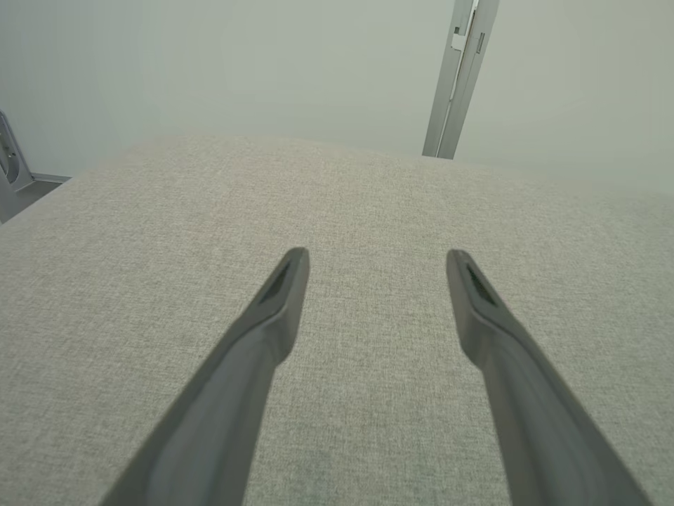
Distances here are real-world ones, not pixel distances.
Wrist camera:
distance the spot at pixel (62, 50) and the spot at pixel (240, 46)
0.39 metres

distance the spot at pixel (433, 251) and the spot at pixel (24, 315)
0.28 metres

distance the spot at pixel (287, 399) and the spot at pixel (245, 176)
0.24 metres

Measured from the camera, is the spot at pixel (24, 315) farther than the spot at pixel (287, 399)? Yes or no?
yes

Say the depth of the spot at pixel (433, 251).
0.27 metres

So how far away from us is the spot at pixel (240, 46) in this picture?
0.67 metres

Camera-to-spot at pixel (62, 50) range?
0.72 metres

